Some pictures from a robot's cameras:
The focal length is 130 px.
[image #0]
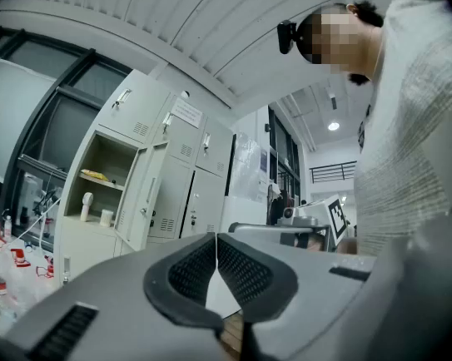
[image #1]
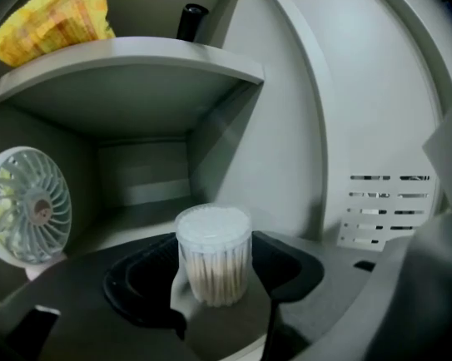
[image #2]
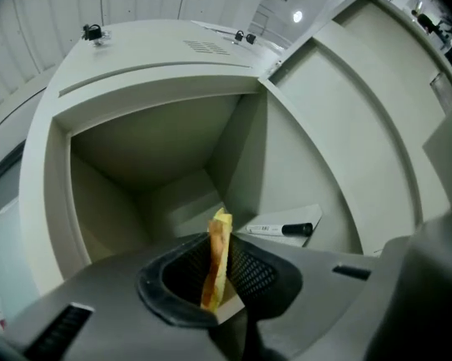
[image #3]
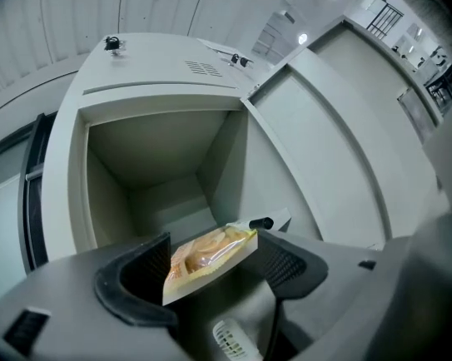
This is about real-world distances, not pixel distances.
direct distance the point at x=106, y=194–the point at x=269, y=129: 31.5 cm
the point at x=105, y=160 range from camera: 19.1 cm
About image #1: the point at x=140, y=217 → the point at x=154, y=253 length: 27.4 cm
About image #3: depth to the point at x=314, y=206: 15.7 cm
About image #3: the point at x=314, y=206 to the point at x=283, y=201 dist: 6.8 cm
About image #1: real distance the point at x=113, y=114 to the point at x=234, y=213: 21.1 cm
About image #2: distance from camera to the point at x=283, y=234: 15.2 cm
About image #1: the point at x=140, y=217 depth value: 26.6 cm
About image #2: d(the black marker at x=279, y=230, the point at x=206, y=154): 31.5 cm
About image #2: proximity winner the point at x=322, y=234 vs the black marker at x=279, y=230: the black marker at x=279, y=230
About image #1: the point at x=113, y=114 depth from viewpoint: 12.9 cm
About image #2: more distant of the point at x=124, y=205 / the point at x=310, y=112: the point at x=124, y=205
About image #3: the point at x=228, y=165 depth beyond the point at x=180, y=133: 8.8 cm
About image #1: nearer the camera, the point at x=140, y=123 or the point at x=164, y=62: the point at x=164, y=62
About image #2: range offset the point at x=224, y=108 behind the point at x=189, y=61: 11.2 cm
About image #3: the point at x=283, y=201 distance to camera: 22.2 cm
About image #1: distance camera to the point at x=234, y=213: 9.7 cm
